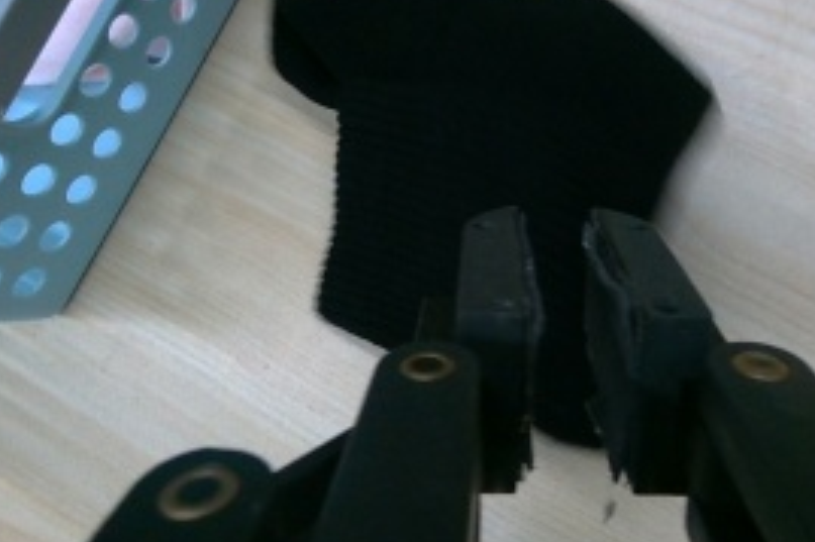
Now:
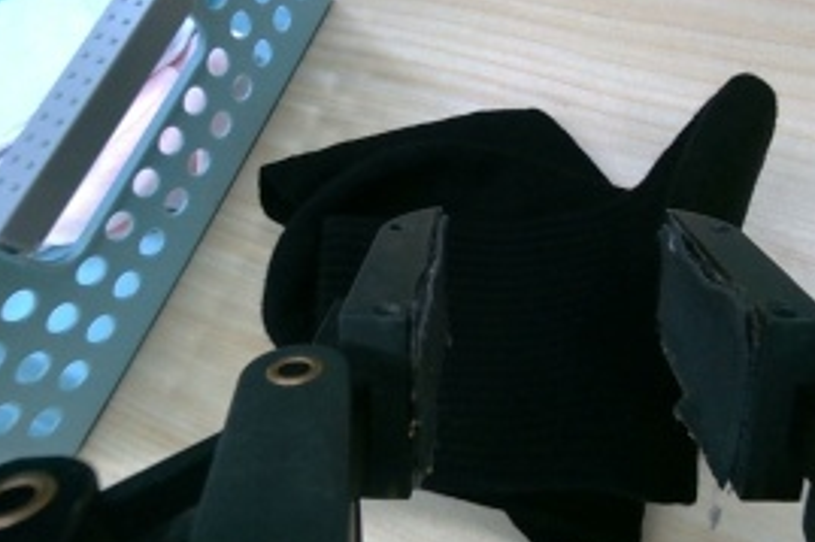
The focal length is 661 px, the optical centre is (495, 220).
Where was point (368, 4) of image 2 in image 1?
out of view
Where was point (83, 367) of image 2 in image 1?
[65, 228]
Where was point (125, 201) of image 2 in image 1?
[101, 51]
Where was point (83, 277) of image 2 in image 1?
[57, 136]
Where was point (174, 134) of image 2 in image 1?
out of view
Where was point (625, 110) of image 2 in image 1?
out of view
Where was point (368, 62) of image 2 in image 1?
out of view
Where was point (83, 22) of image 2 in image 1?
out of view
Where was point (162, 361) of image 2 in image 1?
[148, 222]
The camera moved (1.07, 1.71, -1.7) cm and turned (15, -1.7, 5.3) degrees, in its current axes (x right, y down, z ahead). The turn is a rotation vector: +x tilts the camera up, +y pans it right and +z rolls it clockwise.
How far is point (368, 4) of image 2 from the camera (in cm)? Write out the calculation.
Match in image 1: out of view, so can't triangulate
Depth ≈ 25.9 cm
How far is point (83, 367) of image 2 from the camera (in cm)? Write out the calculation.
Match in image 1: (65, 228)
Lens distortion: small
With the camera's turn undone = (65, 228) rotated by (-15, 1.7, -5.3) degrees = (84, 444)
Parallax in y = 444 − 367 = 77 px
Pixels from centre = 444 − 220 = 224 px
Depth = (focal length × move down − pixels from centre × move ahead) ÷ parallax = (661 × 1.71 − 224 × (-1.7)) ÷ 77 = (1130.31 − (-380.8)) ÷ 77 = 1511.11 ÷ 77 = 19.6 cm
